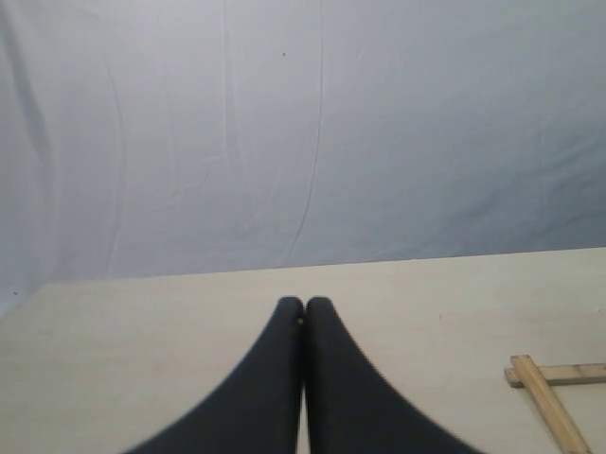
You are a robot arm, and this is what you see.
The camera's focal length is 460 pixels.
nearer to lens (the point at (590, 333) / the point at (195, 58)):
point at (590, 333)
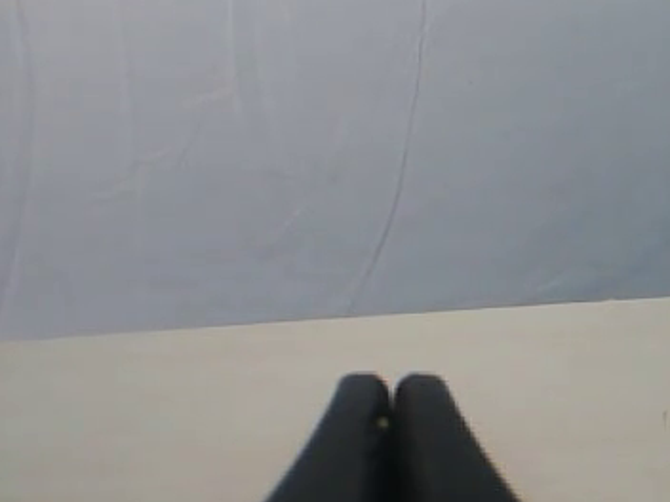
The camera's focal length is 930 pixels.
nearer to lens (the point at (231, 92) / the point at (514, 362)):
point at (514, 362)
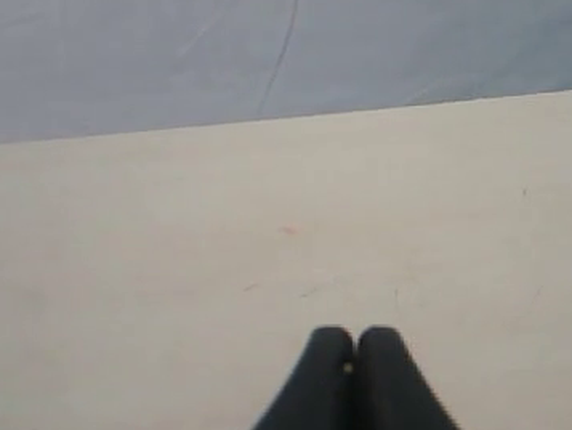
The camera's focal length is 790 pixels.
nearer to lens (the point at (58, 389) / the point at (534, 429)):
point at (534, 429)
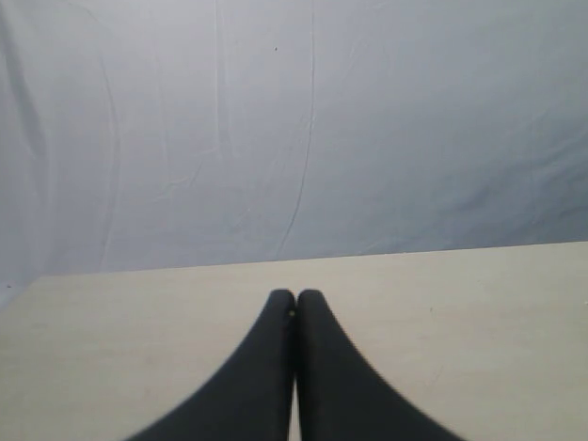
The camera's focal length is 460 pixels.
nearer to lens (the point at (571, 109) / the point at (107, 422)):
point at (107, 422)
